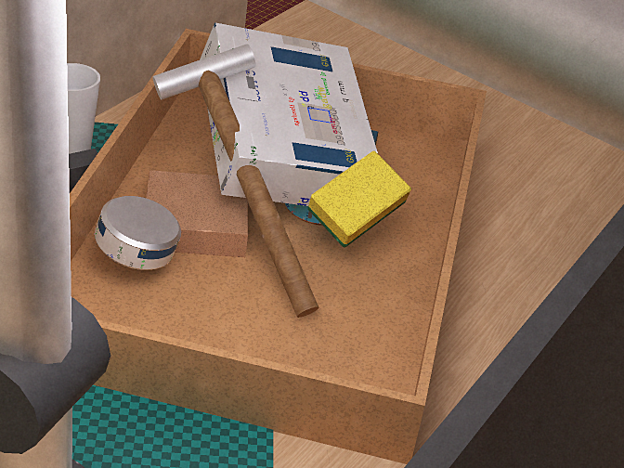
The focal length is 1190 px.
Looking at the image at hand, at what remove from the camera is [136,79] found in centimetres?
212.9

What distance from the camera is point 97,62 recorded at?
2.008m

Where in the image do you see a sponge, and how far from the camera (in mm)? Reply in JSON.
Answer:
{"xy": [358, 199], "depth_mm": 1252}

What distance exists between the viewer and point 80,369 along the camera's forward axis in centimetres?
85.9

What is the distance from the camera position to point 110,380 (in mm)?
1105

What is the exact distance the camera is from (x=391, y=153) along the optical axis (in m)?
1.511

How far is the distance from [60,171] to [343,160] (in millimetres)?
578

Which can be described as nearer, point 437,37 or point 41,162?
point 437,37

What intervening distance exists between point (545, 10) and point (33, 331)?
436 mm

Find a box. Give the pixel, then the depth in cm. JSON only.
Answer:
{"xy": [290, 113], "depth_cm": 131.8}

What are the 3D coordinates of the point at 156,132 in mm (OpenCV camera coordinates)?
(-194, -127, 1484)

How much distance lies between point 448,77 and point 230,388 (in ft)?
2.530

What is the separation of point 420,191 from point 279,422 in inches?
17.82

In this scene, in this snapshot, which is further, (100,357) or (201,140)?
(201,140)

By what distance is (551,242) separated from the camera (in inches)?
55.11

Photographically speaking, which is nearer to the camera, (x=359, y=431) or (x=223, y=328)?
(x=359, y=431)

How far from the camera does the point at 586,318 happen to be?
860mm

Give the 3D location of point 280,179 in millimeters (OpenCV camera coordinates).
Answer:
(-33, -58, 1279)

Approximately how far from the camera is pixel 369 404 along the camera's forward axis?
1.053 m

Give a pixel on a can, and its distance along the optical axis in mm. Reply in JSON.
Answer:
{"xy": [137, 232], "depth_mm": 1197}
